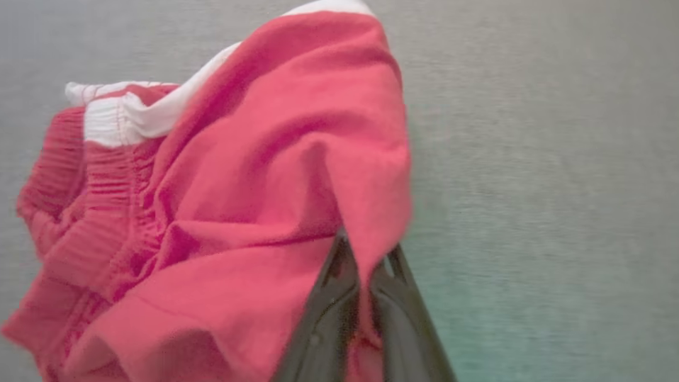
(1) Compare the surface at [33, 192] with the surface at [4, 87]: which one is closer to the camera? Answer in a sentence.
Solution: Of the two, the surface at [33, 192] and the surface at [4, 87], the one nearest the camera is the surface at [33, 192].
(2) How far is the surface at [441, 118] from me, looking through this camera? Answer in a sentence.
Solution: The surface at [441, 118] appears at a camera distance of 20.6 cm.
(3) I'm trying to tell which is farther from the camera, the surface at [675, 48] or the surface at [600, 356]. Answer in a sentence.
Solution: Of the surface at [675, 48] and the surface at [600, 356], the camera is farther from the surface at [675, 48].
